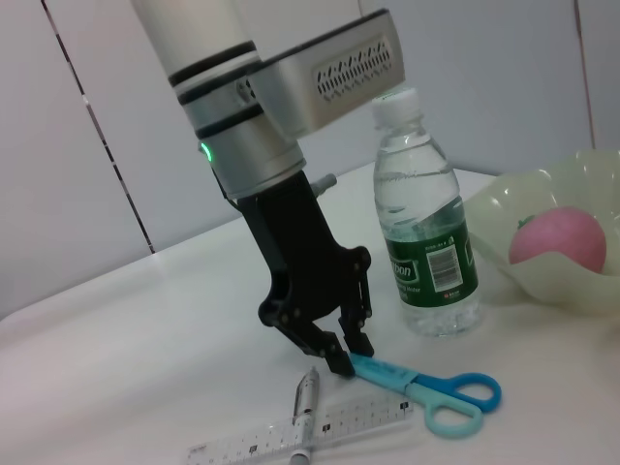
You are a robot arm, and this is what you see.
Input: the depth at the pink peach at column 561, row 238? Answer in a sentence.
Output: The camera is separated from the pink peach at column 561, row 238 by 16.1 inches.
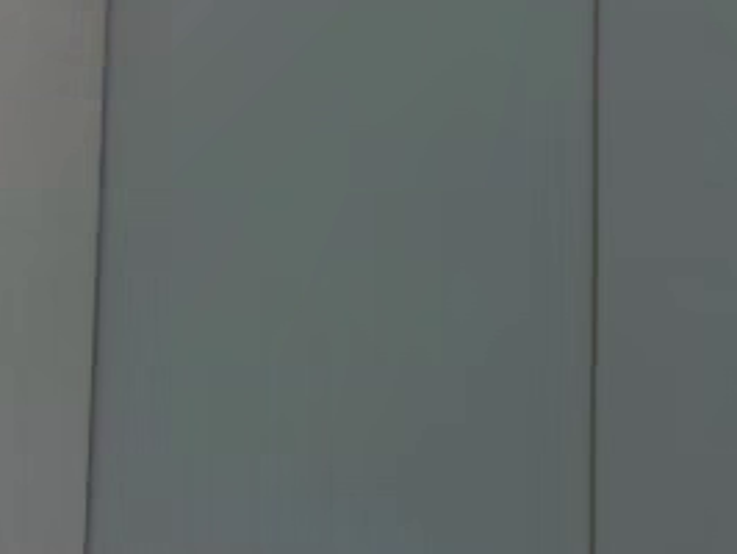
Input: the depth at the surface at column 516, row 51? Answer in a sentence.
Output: The camera is separated from the surface at column 516, row 51 by 24.1 inches.
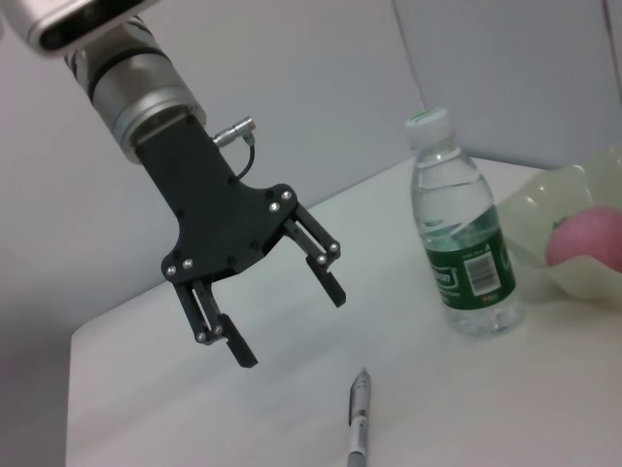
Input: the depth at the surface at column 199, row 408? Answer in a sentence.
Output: The camera is separated from the surface at column 199, row 408 by 20.8 inches.
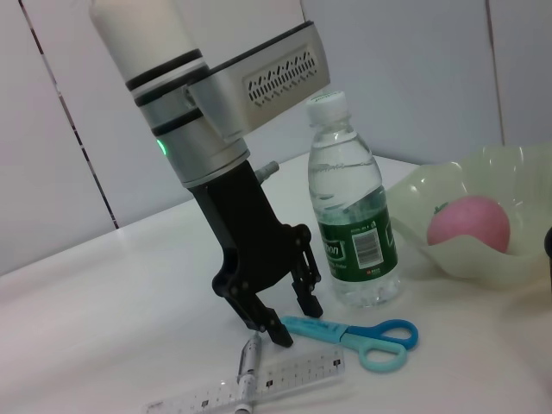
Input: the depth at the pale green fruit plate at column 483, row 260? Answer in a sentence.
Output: The camera is separated from the pale green fruit plate at column 483, row 260 by 15.5 inches.
